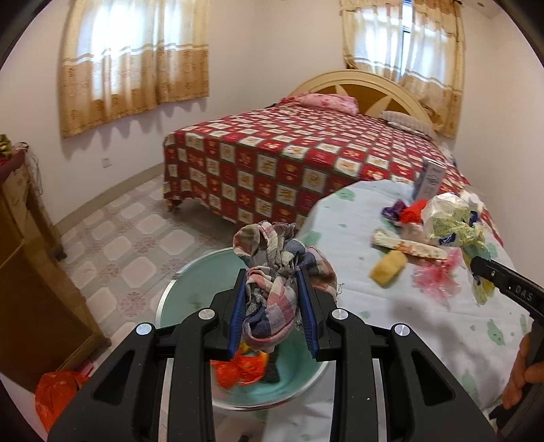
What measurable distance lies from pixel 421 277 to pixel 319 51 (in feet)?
9.040

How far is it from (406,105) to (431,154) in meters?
1.189

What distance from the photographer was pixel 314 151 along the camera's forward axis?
698 mm

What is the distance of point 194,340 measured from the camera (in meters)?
0.060

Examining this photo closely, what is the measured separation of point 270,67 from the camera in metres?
2.283

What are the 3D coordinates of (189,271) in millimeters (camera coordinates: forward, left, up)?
(272, 116, -67)

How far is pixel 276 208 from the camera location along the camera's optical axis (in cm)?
85.8

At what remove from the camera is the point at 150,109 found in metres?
1.374

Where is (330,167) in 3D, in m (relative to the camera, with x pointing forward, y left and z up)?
(0.644, -0.187, 0.182)

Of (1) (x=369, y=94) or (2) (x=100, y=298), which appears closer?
(2) (x=100, y=298)

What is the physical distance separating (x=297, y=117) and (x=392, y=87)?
1422 mm

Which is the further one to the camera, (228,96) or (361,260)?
(228,96)

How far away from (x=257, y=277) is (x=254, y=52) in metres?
3.162

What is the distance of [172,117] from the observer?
1.707 meters

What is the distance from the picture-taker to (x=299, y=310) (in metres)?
0.102

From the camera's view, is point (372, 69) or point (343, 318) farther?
point (372, 69)

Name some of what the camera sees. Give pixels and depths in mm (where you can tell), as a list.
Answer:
- teal bin [180, 299]: 265 mm
- wrapper [452, 221]: 160 mm
- wooden cabinet [31, 272]
- bed [272, 163]: 755 mm
- crumpled checked cloth [272, 272]: 117 mm
- yellow sponge [388, 269]: 249 mm

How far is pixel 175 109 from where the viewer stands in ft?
5.583
